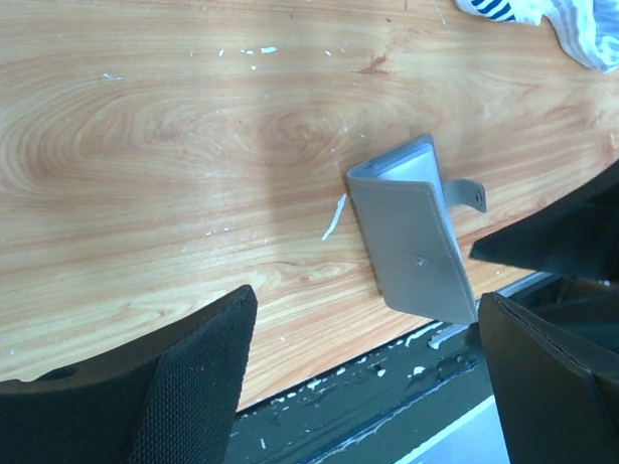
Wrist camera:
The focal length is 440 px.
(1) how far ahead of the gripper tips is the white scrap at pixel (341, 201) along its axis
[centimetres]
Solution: About 12 cm, forward only.
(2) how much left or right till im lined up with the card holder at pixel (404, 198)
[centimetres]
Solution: Something like 2 cm to the right.
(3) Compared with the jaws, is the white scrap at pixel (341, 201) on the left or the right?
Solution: Left, I think.
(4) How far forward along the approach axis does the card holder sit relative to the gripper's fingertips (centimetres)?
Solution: Approximately 10 cm.
